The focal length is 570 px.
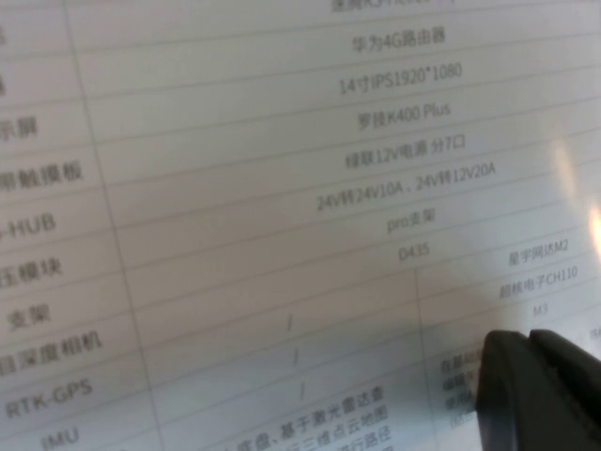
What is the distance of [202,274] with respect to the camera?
4.29 inches

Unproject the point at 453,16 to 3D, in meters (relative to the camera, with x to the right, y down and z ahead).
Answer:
(0.033, -0.046, 0.120)

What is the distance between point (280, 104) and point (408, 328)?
2.28 inches

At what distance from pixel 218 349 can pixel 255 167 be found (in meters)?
0.037

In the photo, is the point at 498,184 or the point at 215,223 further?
the point at 498,184

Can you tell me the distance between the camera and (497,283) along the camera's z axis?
0.445 ft

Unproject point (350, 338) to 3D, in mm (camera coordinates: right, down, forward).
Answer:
(12, 23, 124)

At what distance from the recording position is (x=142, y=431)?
0.363ft

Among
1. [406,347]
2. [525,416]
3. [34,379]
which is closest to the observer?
[525,416]

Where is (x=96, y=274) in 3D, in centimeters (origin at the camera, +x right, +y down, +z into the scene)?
(-3.6, 0.7, 10.3)

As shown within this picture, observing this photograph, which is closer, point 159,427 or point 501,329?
point 159,427

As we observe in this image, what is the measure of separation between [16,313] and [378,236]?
2.82 inches

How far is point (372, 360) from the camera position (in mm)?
126

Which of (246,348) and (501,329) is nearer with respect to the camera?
(246,348)

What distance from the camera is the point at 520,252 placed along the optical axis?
13.5 centimetres

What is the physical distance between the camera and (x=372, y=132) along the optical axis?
118 mm

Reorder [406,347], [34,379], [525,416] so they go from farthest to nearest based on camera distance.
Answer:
1. [406,347]
2. [34,379]
3. [525,416]

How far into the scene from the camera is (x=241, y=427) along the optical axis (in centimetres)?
11.8

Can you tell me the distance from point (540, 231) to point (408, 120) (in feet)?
0.143

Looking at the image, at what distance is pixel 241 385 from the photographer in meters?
0.116

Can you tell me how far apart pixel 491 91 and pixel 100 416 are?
10.4 cm

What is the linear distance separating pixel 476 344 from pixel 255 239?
0.062 m

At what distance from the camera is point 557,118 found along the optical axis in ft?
0.425
